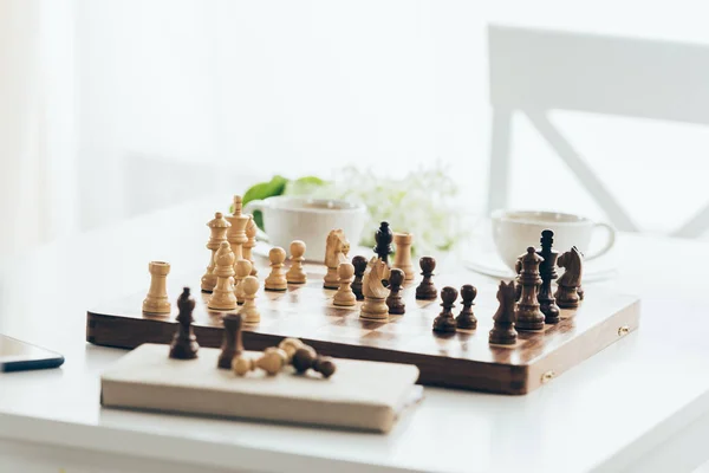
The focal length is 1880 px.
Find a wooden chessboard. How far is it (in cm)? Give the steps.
Location: (394, 335)
Endpoints: (86, 321), (630, 330)
Apparent span = √((630 − 86)² + (330 − 321)²) = 544 px
Actual span ≈ 45.3 cm
Depth = focal length × actual span ÷ apparent span = 1880 × 45.3 ÷ 544 = 156.6 cm
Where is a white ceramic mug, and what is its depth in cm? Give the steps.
Location: (309, 221)
Endpoints: (244, 211), (363, 225)
Apparent span = √((363 − 244)² + (225 − 211)²) = 120 px
Actual span ≈ 12.4 cm
Depth = focal length × actual span ÷ apparent span = 1880 × 12.4 ÷ 120 = 194.3 cm
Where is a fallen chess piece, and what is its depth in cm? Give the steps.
Location: (312, 362)
Endpoints: (293, 355), (335, 370)
Apparent span = √((335 − 293)² + (370 − 355)²) = 45 px
Actual span ≈ 3.3 cm
Depth = focal length × actual span ÷ apparent span = 1880 × 3.3 ÷ 45 = 137.9 cm
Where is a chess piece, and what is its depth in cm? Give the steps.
Location: (547, 278)
Endpoints: (546, 229), (548, 323)
Apparent span = √((548 − 546)² + (323 − 229)²) = 94 px
Actual span ≈ 8.1 cm
Depth = focal length × actual span ÷ apparent span = 1880 × 8.1 ÷ 94 = 162.0 cm
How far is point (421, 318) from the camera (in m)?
1.616
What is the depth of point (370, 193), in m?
2.118
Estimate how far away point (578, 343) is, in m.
1.580
